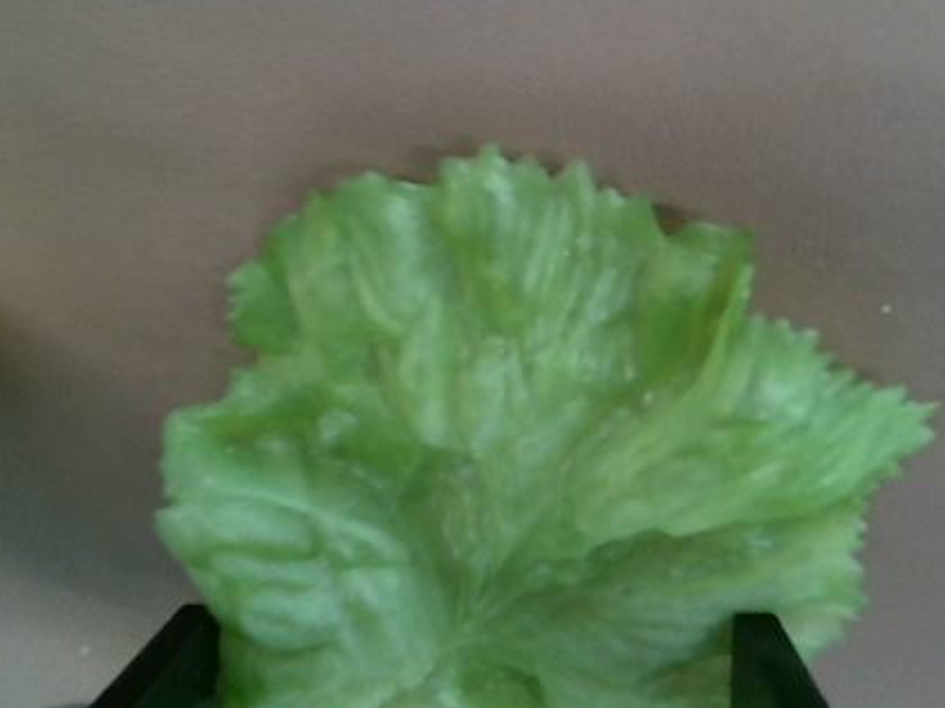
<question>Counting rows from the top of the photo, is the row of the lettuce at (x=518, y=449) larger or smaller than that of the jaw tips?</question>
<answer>Smaller</answer>
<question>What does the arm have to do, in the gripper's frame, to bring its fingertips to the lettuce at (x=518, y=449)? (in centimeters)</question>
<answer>Right 1 centimetre, up 4 centimetres and back 3 centimetres</answer>
